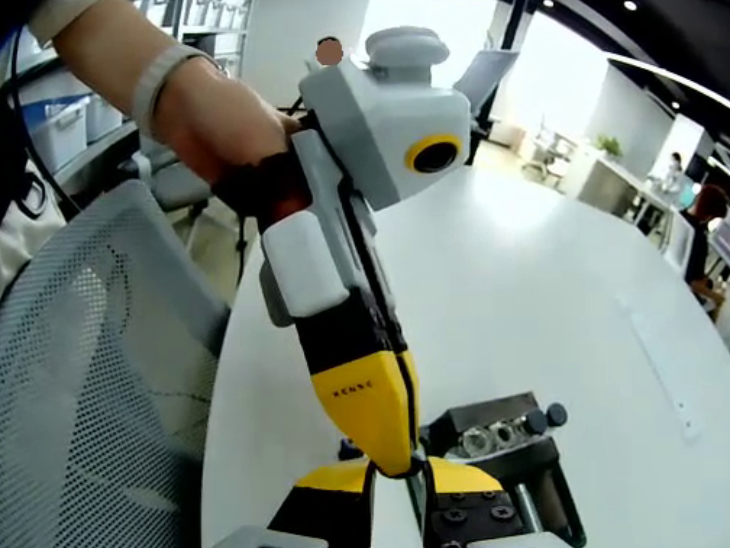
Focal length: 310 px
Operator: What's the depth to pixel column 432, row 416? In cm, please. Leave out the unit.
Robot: 22.5
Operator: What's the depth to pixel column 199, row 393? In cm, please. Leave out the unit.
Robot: 22.8
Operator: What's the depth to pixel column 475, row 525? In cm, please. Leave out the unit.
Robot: 5.3
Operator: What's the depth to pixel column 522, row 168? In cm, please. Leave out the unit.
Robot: 372.7
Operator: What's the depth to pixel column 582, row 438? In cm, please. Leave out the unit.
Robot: 21.4
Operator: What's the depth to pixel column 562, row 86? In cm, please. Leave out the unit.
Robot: 335.9
